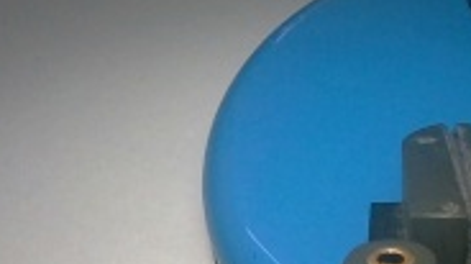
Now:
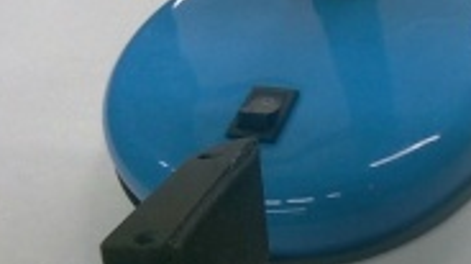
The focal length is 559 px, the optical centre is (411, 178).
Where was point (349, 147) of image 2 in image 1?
out of view
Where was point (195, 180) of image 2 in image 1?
on the gripper
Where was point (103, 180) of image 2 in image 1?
out of view
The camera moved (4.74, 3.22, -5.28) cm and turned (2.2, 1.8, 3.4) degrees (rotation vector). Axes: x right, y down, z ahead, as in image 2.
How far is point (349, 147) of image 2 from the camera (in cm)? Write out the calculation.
Match in image 1: out of view, so can't triangulate
Depth ≈ 15.8 cm
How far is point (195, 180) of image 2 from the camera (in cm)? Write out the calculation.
Match in image 1: it moves with the camera, so can't triangulate
Depth ≈ 8.6 cm
